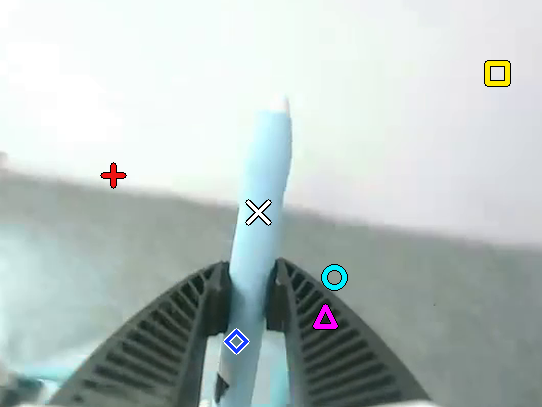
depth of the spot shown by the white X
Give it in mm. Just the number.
122
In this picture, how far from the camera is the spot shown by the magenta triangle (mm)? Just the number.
106
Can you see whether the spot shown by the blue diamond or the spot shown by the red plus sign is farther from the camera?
spot shown by the red plus sign
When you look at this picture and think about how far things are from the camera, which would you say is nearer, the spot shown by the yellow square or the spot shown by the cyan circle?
spot shown by the yellow square
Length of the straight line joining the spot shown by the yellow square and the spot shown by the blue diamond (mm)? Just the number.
359
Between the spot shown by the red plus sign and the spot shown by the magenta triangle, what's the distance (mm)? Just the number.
543
